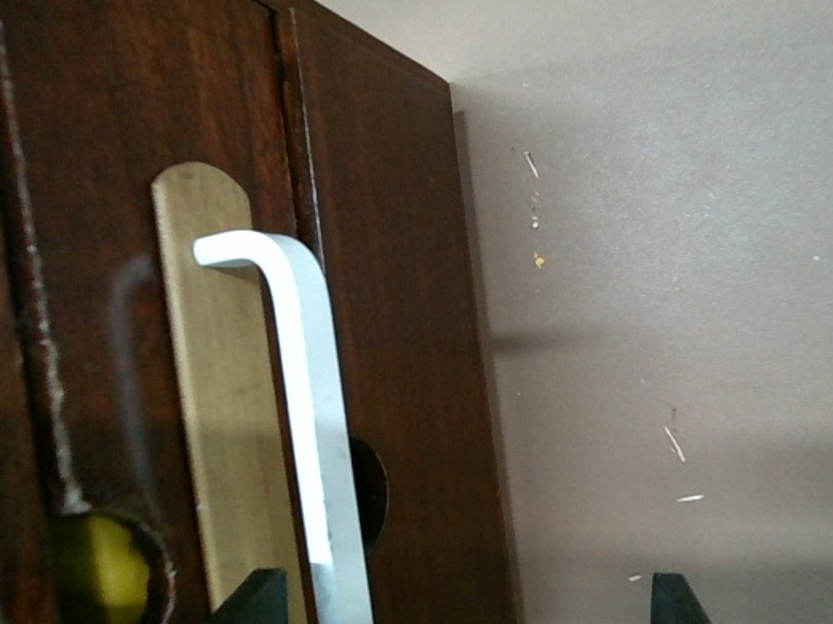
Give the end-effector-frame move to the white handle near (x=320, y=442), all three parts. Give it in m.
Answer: That's 0.035 meters to the left, 0.042 meters up and 0.012 meters back.
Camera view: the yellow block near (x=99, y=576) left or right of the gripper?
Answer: That's left.
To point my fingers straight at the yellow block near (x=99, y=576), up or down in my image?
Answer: The answer is up.
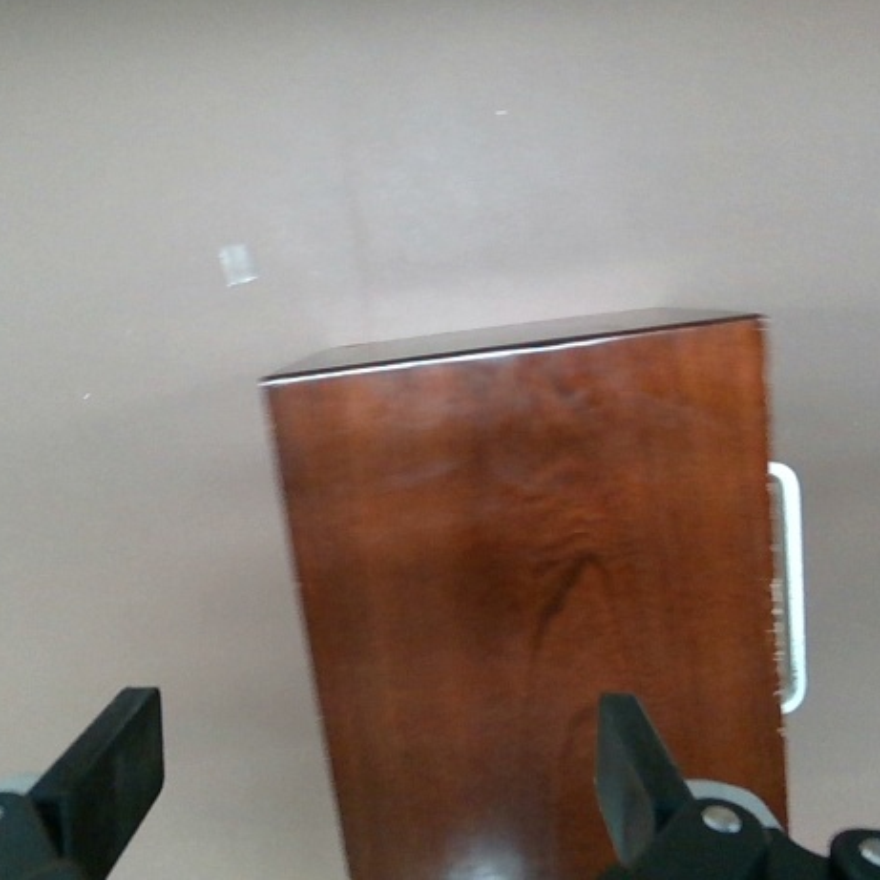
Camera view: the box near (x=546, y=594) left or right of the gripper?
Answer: That's right.
